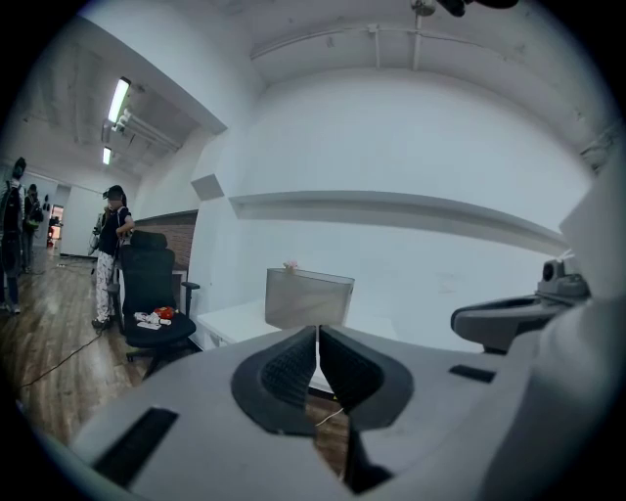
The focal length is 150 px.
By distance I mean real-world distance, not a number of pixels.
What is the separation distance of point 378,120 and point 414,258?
0.952 metres

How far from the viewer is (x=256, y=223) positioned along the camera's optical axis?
115.2 cm

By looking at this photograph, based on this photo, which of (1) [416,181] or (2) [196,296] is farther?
(2) [196,296]

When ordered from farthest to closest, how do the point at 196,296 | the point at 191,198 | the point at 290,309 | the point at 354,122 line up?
the point at 191,198 > the point at 196,296 > the point at 354,122 > the point at 290,309

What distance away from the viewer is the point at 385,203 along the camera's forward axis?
84.6 cm

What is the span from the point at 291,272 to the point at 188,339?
1461 mm

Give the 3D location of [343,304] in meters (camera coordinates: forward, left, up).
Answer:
(0.493, -0.103, -0.191)

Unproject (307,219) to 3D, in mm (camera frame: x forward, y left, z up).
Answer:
(1011, 47, 214)

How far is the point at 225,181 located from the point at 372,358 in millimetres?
1383

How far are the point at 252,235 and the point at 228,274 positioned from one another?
1.350ft

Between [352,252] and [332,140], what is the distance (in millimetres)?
766

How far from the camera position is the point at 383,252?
84.2 cm

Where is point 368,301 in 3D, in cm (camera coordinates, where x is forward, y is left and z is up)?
(85.1, -33.2, -31.7)

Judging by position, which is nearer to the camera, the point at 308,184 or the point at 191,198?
the point at 308,184

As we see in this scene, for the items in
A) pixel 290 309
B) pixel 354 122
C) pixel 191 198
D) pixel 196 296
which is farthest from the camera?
pixel 191 198

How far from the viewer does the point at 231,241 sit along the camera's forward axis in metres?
1.171

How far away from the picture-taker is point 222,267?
111.2cm

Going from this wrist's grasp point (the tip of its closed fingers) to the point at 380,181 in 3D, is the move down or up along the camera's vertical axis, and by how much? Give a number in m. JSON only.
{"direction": "up", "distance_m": 0.436}

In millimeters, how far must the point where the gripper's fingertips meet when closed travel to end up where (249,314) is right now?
683

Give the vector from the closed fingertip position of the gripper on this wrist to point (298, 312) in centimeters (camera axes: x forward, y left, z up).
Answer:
(42.0, 6.6, -18.1)

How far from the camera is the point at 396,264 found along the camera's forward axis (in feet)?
2.675

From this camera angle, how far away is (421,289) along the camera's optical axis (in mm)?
760

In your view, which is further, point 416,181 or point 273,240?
point 273,240

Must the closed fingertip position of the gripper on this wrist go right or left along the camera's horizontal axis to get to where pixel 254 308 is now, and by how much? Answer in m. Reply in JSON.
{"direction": "left", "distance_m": 0.331}

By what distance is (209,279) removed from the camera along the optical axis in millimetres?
1033

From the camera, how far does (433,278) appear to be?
0.740 meters

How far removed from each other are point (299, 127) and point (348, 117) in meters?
0.377
